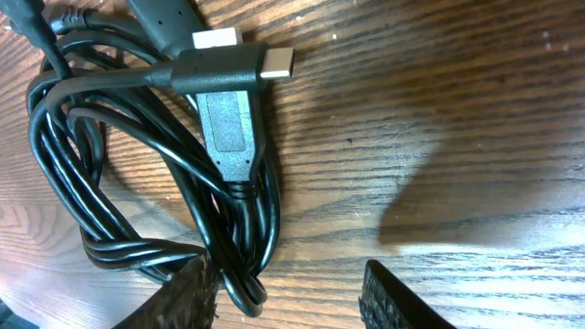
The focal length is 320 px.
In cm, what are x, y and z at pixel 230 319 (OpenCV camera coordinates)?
(-3.6, 9.1, 18.7)

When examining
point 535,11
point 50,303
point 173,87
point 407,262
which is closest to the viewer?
point 535,11

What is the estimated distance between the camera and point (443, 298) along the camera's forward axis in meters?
0.10

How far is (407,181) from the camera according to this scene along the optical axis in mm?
88

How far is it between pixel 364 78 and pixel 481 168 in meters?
0.04

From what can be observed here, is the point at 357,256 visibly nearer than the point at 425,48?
No

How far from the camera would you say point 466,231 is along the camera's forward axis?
8.8 centimetres

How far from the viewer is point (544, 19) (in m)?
0.06

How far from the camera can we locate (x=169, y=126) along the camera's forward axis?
10.2 centimetres

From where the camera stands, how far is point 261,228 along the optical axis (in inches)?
4.28

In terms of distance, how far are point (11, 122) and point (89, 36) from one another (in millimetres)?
134

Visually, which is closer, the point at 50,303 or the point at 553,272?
the point at 553,272

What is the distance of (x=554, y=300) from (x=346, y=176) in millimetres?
66

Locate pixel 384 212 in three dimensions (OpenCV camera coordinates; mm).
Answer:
(28, 15, 97)

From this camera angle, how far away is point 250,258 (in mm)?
113

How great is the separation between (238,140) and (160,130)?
34 millimetres

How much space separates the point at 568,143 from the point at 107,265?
0.17 meters

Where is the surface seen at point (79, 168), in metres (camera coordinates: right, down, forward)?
(-0.096, 0.002, 0.143)

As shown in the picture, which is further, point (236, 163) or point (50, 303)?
point (50, 303)

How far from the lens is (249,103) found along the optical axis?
7.8cm

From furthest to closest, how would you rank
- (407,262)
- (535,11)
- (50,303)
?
(50,303) > (407,262) > (535,11)

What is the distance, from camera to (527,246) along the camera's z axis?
8.2cm

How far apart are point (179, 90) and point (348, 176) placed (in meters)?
0.05
